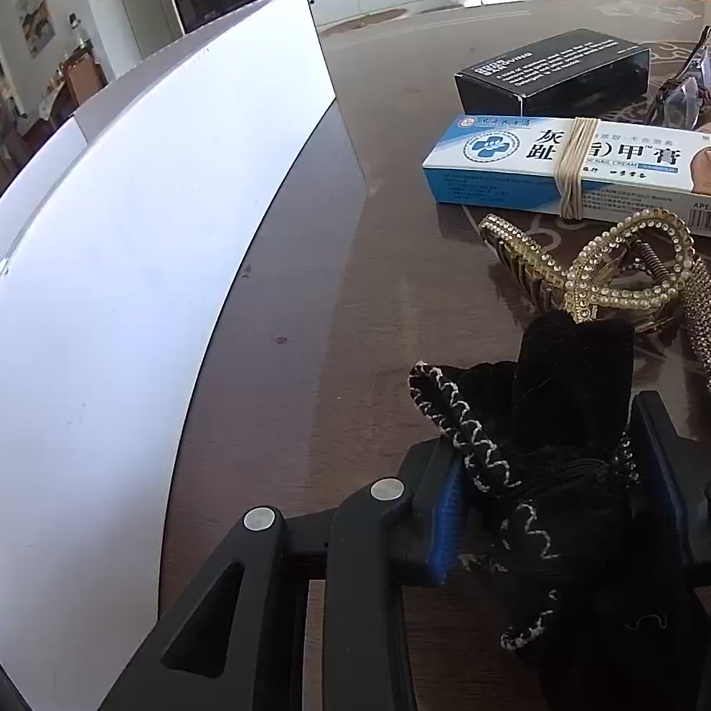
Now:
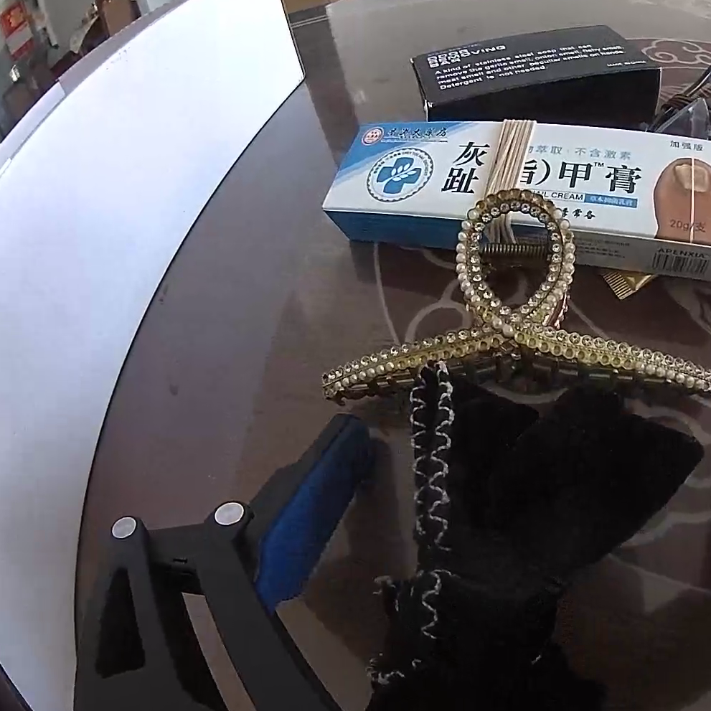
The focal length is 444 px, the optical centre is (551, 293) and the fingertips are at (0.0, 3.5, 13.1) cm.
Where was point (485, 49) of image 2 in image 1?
[517, 57]
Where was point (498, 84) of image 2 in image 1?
[556, 77]
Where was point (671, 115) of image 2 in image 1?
[669, 94]
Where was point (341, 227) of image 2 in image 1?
[433, 187]
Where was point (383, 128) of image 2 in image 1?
[476, 118]
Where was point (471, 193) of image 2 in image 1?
[551, 160]
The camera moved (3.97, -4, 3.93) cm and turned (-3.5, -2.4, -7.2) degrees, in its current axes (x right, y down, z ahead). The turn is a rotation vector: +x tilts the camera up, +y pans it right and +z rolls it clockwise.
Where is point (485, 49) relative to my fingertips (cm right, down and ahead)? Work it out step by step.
Match in image 1: (517, 57)
Lens distortion: too large to triangulate
Estimated depth ≈ 18.3 cm
Right of the camera ≈ -3.1 cm
Down from the camera ≈ -11.4 cm
Offset = (right, down, depth) − fingertips = (-3.1, -11.4, 18.3) − (0.0, 3.5, 13.1) = (-3.1, -14.9, 5.2) cm
Is that point where the fingertips would close? no
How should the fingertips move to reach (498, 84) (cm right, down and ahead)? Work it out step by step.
Match in image 1: (556, 77)
Lens distortion: too large to triangulate
Estimated depth ≈ 16.2 cm
Right of the camera ≈ -2.1 cm
Down from the camera ≈ -8.3 cm
Offset = (right, down, depth) − fingertips = (-2.1, -8.3, 16.2) − (0.0, 3.5, 13.1) = (-2.1, -11.8, 3.1) cm
Is that point where the fingertips would close? no
